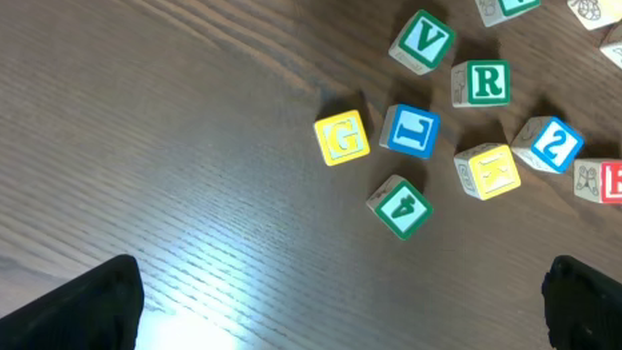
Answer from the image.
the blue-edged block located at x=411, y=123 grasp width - 0.034 meters
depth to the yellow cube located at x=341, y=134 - 0.281 meters
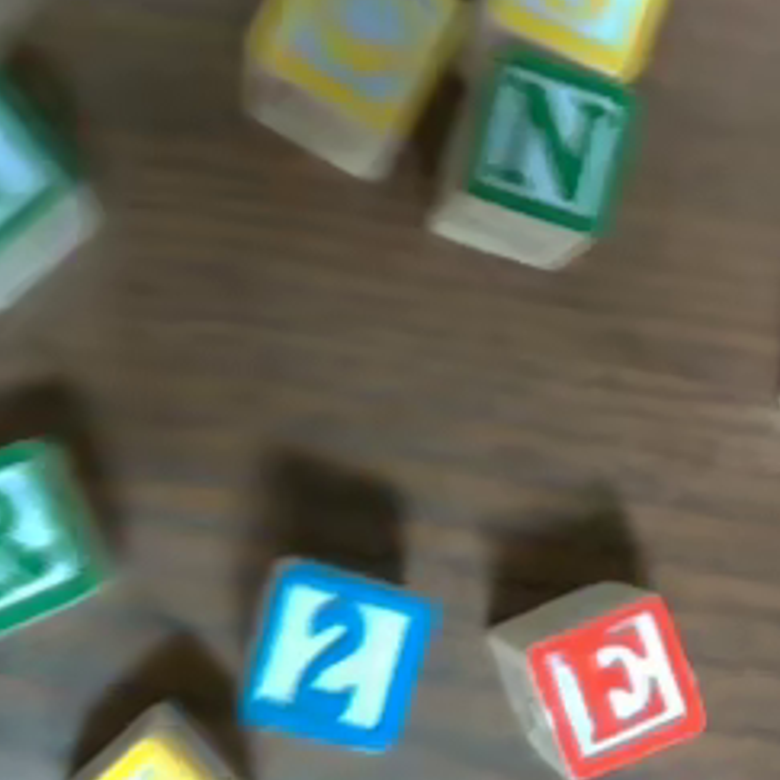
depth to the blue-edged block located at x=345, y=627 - 0.192 meters
